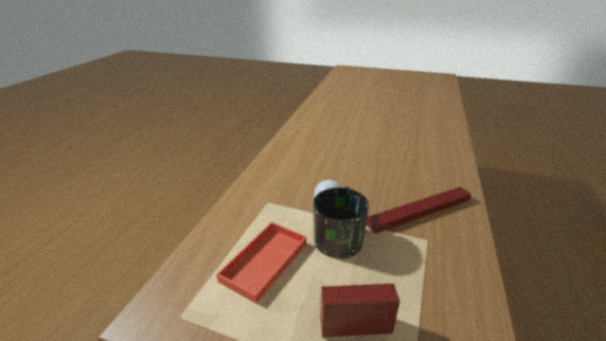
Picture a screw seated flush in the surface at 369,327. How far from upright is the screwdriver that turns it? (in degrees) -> 90
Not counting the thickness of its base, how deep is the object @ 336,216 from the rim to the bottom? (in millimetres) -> 85
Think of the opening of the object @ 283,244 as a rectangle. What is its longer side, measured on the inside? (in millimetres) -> 146
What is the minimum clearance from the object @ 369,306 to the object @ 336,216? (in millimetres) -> 113
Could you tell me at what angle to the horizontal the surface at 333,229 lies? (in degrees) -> 89
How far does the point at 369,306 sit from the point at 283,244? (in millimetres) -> 224
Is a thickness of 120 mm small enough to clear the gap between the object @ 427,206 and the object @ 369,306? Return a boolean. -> true
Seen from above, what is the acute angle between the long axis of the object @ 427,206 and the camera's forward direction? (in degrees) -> 65
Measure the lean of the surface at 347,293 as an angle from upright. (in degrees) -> 90
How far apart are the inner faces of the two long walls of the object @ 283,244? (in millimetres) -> 74
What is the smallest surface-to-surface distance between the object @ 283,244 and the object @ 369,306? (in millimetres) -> 96
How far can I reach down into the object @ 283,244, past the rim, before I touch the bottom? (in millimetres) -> 17
